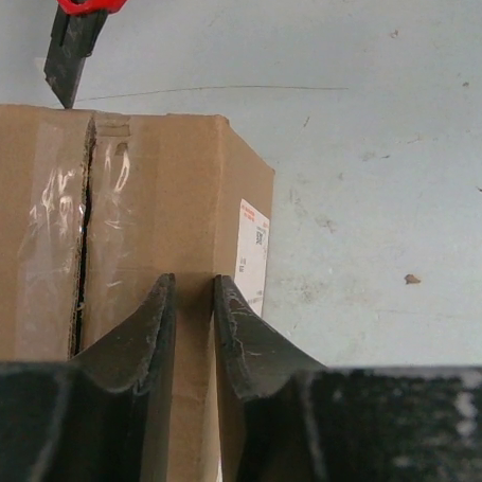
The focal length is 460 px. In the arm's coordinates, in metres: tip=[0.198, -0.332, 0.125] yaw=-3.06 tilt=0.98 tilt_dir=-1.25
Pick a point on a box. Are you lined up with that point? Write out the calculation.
Box: pixel (126, 198)
Where the gripper would land, going straight down: (195, 282)
Gap right in the picture ≈ -0.021 m
Gap up in the picture ≈ 0.028 m
Picture right, in the arm's axes = (cos(yaw), sin(yaw)) = (cos(-3.06), sin(-3.06)) = (-0.997, -0.082)
Picture up, in the arm's axes = (-sin(yaw), cos(yaw)) = (0.082, -0.997)
Move = gap right × picture right + gap up × picture up = -0.021 × (-0.997, -0.082) + 0.028 × (0.082, -0.997) = (0.023, -0.026) m
Goal = tip + move = (0.198, -0.332) + (0.023, -0.026) = (0.221, -0.358) m
Distance to move = √(0.023² + (-0.026)²) = 0.035 m
Lined up (within 0.02 m)? 0.035 ≥ 0.02, so no
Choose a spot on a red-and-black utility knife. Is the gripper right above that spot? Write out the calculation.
Red-and-black utility knife: pixel (83, 10)
Where the gripper would land, going straight down: (195, 282)
Gap right in the picture ≈ -0.039 m
Gap up in the picture ≈ 0.097 m
Picture right, in the arm's axes = (cos(yaw), sin(yaw)) = (cos(-3.06), sin(-3.06)) = (-0.997, -0.082)
Picture up, in the arm's axes = (-sin(yaw), cos(yaw)) = (0.082, -0.997)
Move = gap right × picture right + gap up × picture up = -0.039 × (-0.997, -0.082) + 0.097 × (0.082, -0.997) = (0.047, -0.094) m
Goal = tip + move = (0.198, -0.332) + (0.047, -0.094) = (0.245, -0.426) m
Distance to move = √(0.047² + (-0.094)²) = 0.105 m
Lined up (within 0.02 m)? 0.105 ≥ 0.02, so no
